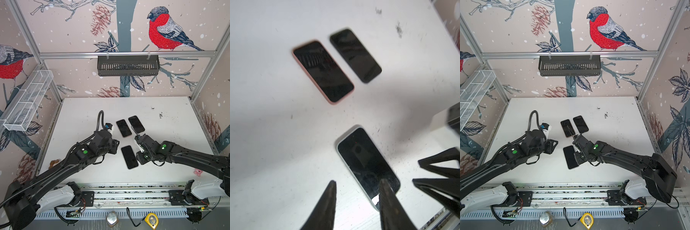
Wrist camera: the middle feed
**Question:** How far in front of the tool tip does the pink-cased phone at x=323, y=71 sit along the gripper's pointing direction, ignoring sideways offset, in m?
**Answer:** Close to 0.239 m.

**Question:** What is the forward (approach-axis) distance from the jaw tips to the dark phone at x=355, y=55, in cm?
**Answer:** The dark phone at x=355, y=55 is 30.4 cm ahead.

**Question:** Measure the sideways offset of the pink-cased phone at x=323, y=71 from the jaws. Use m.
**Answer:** About 0.072 m left.

